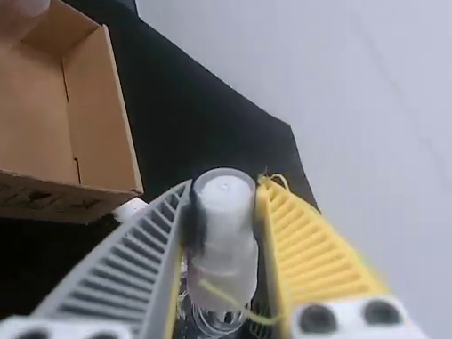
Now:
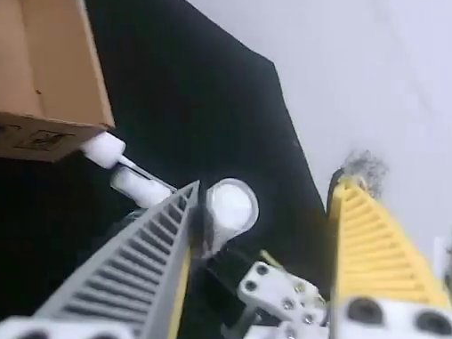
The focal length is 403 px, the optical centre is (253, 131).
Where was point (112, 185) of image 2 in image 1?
hidden
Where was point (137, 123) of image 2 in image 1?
[162, 187]
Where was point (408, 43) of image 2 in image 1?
[421, 106]
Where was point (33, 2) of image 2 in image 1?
[75, 79]
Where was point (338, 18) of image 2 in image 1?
[352, 82]
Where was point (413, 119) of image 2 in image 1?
[430, 180]
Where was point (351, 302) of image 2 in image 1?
on the gripper
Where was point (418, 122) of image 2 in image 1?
[436, 183]
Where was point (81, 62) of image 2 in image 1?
[116, 134]
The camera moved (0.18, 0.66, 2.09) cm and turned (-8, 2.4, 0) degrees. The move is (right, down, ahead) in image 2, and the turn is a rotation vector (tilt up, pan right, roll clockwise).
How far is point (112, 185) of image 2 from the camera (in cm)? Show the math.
Same point in image 1: hidden, so can't triangulate
Depth ≈ 30.2 cm
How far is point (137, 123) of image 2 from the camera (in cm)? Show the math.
Same point in image 1: (162, 187)
Lens distortion: small
Corrected for the turn = (162, 187) rotated by (8, -2.4, 0) degrees = (145, 131)
Parallax in x = 145 - 137 = 8 px, too small to triangulate
Depth ≈ 36.8 cm
